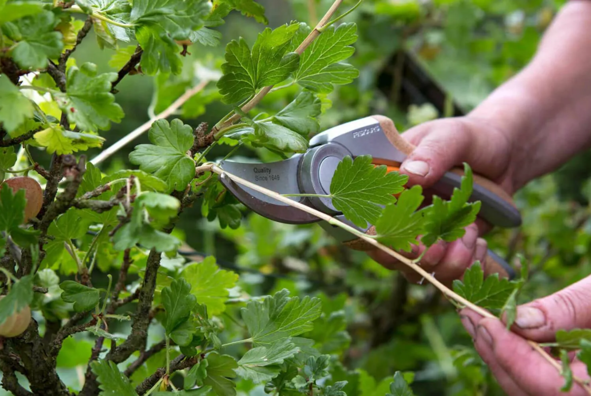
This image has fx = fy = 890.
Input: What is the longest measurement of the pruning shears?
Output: roughly 199 millimeters
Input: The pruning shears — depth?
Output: roughly 577 millimeters
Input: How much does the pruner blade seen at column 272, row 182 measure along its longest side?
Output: roughly 70 millimeters
